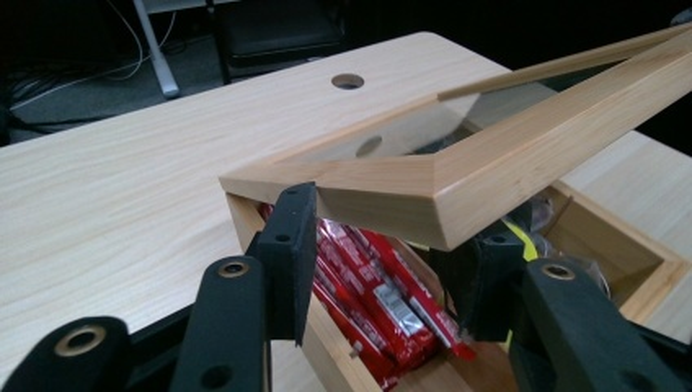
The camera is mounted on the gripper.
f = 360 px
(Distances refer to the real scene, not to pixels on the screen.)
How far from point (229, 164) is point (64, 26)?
162.3 cm
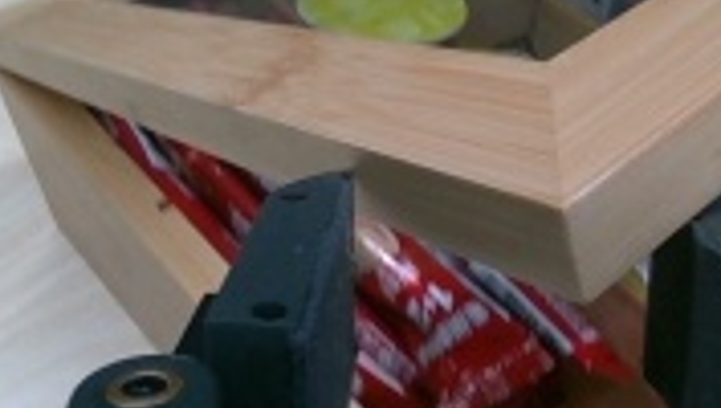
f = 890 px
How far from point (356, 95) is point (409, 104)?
1.4 cm
